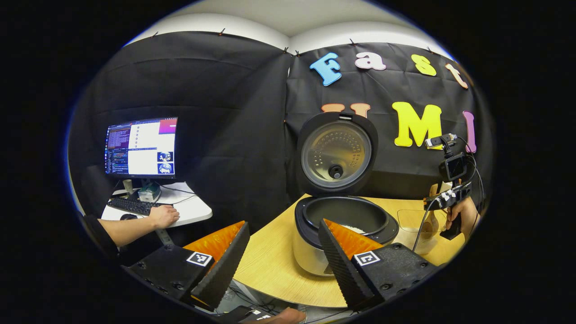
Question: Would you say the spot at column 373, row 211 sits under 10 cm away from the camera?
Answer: No

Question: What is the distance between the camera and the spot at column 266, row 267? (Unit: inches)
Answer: 10.0 in.

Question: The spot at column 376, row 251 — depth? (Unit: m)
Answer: That's 0.062 m.

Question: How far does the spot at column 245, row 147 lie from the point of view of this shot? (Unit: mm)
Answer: It's 849 mm away.

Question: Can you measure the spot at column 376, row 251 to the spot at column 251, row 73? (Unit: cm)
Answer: Estimated: 107.2 cm.

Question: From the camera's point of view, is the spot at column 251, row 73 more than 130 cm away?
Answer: No

